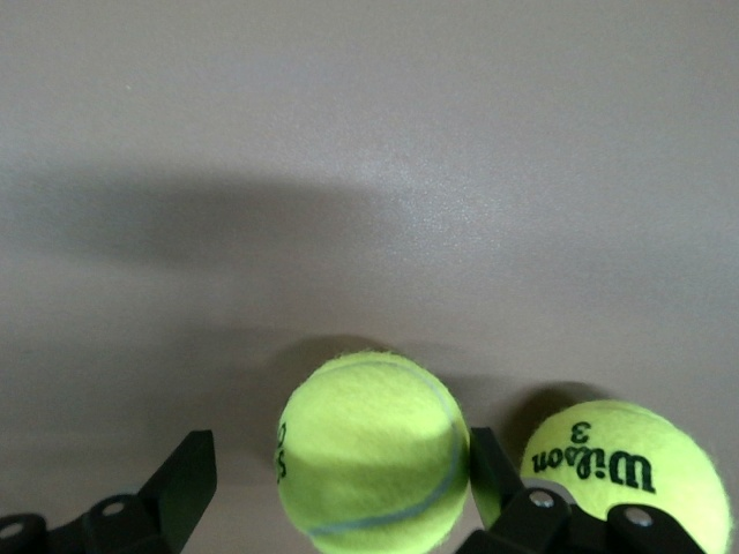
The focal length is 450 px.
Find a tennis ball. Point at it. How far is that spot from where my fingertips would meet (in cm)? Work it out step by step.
Where the fingertips would meet: at (342, 441), depth: about 16.4 cm
Tennis ball: at (372, 454), depth: about 13.2 cm
Ahead = object depth - fingertip depth = 13.2 - 16.4 = -3.2 cm
Right of the fingertips: about 1.1 cm
Down from the fingertips: about -0.8 cm
Straight-line distance = sqrt(ahead^2 + right^2 + down^2) = sqrt((-3.2)^2 + 1.1^2 + (-0.8)^2) = 3.5 cm
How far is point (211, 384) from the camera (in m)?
0.18
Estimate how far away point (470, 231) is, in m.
0.18
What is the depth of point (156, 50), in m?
0.16
